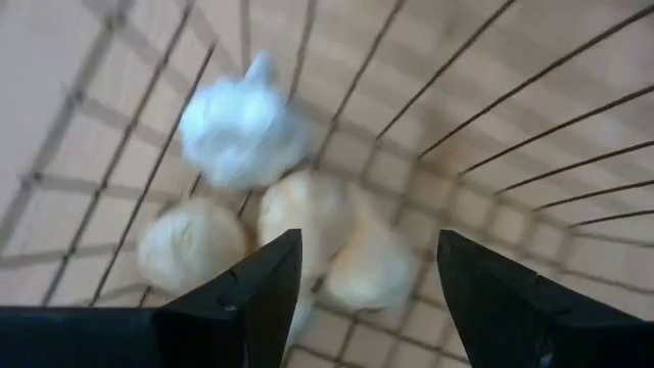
In this image, the depth of point (150,81) is roughly 17.2 centimetres.
In this image, the depth of point (463,57) is roughly 20.4 centimetres.
In this image, the depth of point (170,49) is roughly 17.4 centimetres.
In this image, the depth of point (368,182) is roughly 19.3 centimetres.
In this image, the depth of point (477,234) is roughly 20.5 centimetres.
In this image, the depth of point (562,102) is roughly 21.6 centimetres.
